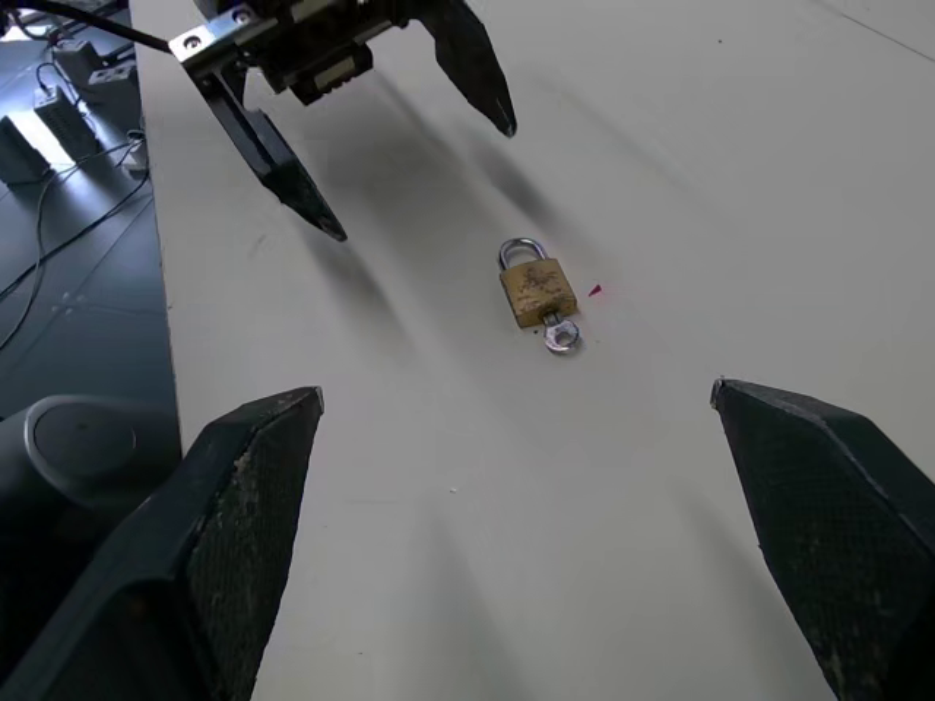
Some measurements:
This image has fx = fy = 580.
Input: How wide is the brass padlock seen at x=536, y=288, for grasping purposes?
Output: Close to 0.024 m.
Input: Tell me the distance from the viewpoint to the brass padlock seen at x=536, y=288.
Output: 0.218 m from the camera.
